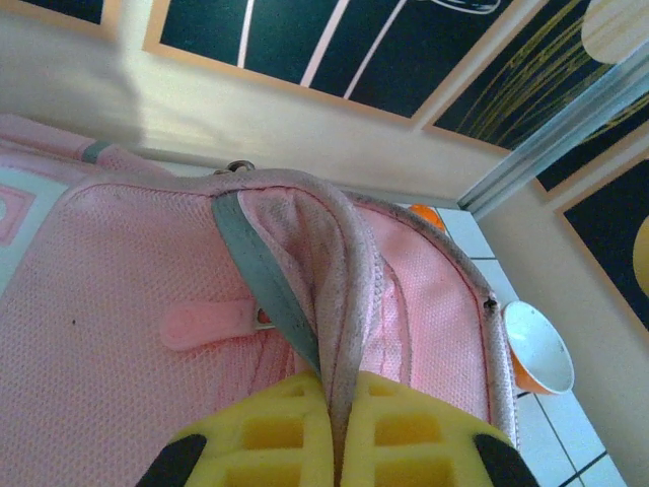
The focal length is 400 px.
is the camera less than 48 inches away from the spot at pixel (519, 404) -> yes
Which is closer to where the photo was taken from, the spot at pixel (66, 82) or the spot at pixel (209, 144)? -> the spot at pixel (66, 82)
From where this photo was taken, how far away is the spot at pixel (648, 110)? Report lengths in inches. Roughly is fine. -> 22 inches
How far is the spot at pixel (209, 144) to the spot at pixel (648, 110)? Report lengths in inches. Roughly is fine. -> 23 inches
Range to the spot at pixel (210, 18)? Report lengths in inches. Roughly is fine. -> 13 inches
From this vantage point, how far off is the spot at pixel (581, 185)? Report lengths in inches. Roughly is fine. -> 24 inches
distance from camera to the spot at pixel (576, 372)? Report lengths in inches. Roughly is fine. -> 24 inches
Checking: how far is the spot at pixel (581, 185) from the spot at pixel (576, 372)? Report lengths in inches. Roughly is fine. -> 11 inches
